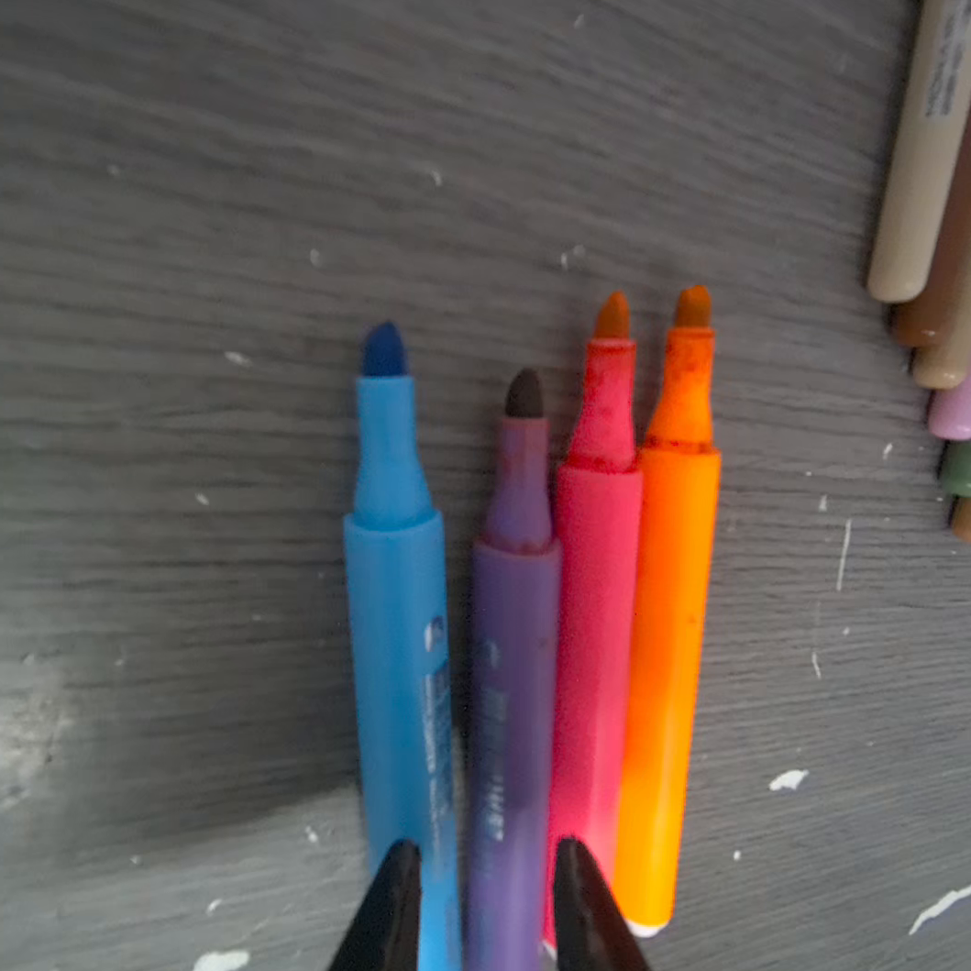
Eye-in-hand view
Input: Estimate the orange pen at pixel <681, 460>'s real width, not how big it looks in the image. Measure in cm. Format: JSON
Output: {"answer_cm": 1.3}
Input: Report the point-to-point distance between the orange pen at pixel <681, 460> and the blue pen at pixel <394, 533>. Measure in cm. Format: JSON
Output: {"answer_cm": 4.8}
Input: Please, the length of the orange pen at pixel <681, 460> in cm? Format: JSON
Output: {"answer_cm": 11.3}
Input: what is distance of the orange pen at pixel <681, 460> to the camera
Measure in cm. Format: JSON
Output: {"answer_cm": 10.0}
